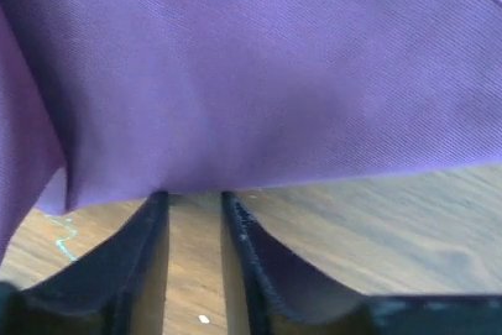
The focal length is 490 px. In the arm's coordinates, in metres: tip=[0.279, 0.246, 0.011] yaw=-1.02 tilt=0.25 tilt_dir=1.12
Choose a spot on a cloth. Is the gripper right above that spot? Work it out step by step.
Cloth: at (115, 20)
Going straight down, the gripper lands at: (194, 197)
Error right in the picture ≈ -0.017 m
Error up in the picture ≈ 0.061 m
Picture right, in the arm's axes = (cos(yaw), sin(yaw)) = (cos(-1.02), sin(-1.02)) = (0.523, -0.852)
Picture up, in the arm's axes = (-sin(yaw), cos(yaw)) = (0.852, 0.523)
Move = error right × picture right + error up × picture up = -0.017 × (0.523, -0.852) + 0.061 × (0.852, 0.523) = (0.043, 0.046) m
Goal = tip + move = (0.279, 0.246) + (0.043, 0.046) = (0.322, 0.292) m
Length of the move = √(0.043² + 0.046²) = 0.063 m
Lined up (within 0.02 m)? 0.063 ≥ 0.02, so no
